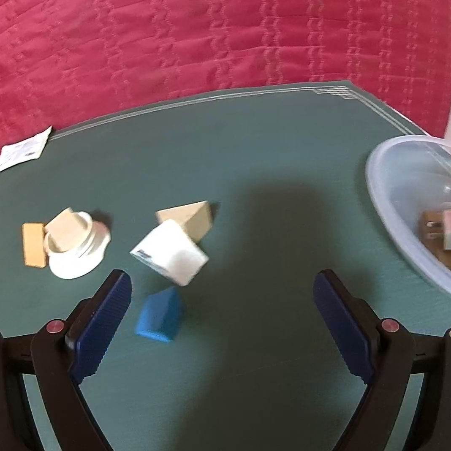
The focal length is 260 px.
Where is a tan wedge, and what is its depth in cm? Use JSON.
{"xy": [191, 218], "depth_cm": 18.9}
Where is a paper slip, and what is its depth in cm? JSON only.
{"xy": [22, 153], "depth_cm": 38.4}
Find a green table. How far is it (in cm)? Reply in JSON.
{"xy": [265, 165], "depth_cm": 27.8}
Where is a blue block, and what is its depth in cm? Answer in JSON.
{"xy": [159, 315], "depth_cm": 13.9}
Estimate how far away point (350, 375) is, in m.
0.12
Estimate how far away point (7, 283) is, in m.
0.18
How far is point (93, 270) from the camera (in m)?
0.19
